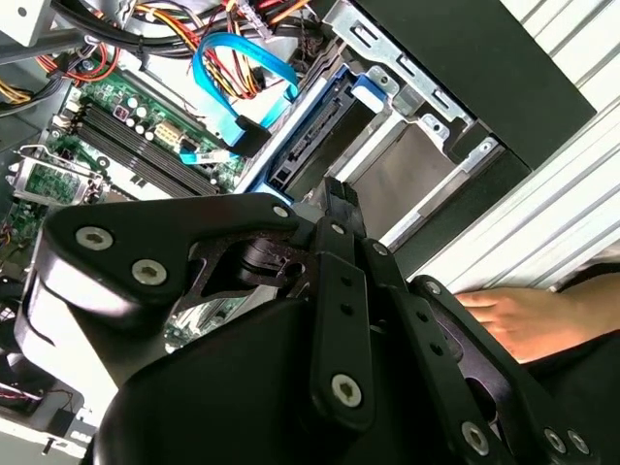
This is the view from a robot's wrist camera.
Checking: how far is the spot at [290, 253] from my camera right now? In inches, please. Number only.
4.6
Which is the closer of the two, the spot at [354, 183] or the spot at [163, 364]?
spot at [163, 364]
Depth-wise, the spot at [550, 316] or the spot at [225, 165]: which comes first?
spot at [225, 165]
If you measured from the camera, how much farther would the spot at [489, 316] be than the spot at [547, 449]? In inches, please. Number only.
13.8
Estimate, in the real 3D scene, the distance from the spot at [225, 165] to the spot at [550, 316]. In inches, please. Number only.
15.3
